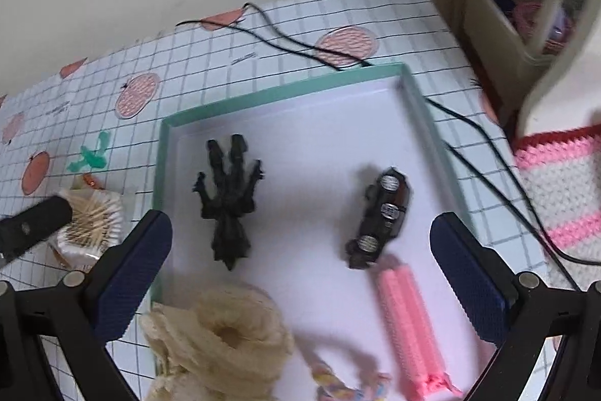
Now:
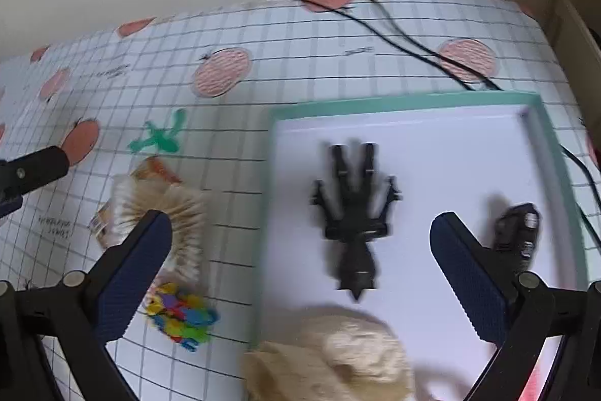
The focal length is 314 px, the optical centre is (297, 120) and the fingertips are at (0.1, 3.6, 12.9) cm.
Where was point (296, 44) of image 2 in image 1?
[193, 62]
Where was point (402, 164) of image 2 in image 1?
[274, 149]
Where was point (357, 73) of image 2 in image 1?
[241, 77]
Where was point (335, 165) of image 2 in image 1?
[209, 156]
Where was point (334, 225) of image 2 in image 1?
[208, 206]
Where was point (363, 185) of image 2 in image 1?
[233, 170]
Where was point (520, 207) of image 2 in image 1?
[384, 172]
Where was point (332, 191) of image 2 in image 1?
[209, 178]
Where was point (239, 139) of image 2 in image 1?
[148, 149]
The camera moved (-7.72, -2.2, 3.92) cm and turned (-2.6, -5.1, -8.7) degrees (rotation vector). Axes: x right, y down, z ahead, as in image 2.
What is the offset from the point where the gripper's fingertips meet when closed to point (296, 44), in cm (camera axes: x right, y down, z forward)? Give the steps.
Match in image 1: (193, 62)
Lens distortion: too large to triangulate
Depth by eye ~ 32.1 cm
Right of the camera ~ -0.1 cm
Down from the camera ~ -8.0 cm
Offset = (right, down, depth) - fingertips = (-0.1, -8.0, 32.1) - (0.1, 3.6, 12.9) = (-0.2, -11.6, 19.2) cm
Between the fingers? no
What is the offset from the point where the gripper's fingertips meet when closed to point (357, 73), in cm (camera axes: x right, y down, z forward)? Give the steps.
Match in image 1: (241, 77)
Lens distortion: small
Corrected for the turn = (241, 77) rotated by (2.6, 5.1, 8.7) degrees = (277, 57)
Shift in x = 277 - 357 = -80 px
Pixels from centre = 277 - 297 = -20 px
Depth = (focal length * move right - pixels from centre * move ahead) / shift = (314 * (-7.72) - (-20) * 3.92) / (-80) = (-2424.08 - (-78.4)) / (-80) = -2345.68 / (-80) = 29.3 cm
Right of the camera ~ 5.7 cm
Down from the camera ~ -4.5 cm
Offset = (right, down, depth) - fingertips = (5.7, -4.5, 29.3) - (0.1, 3.6, 12.9) = (5.6, -8.1, 16.4) cm
Between the fingers? no
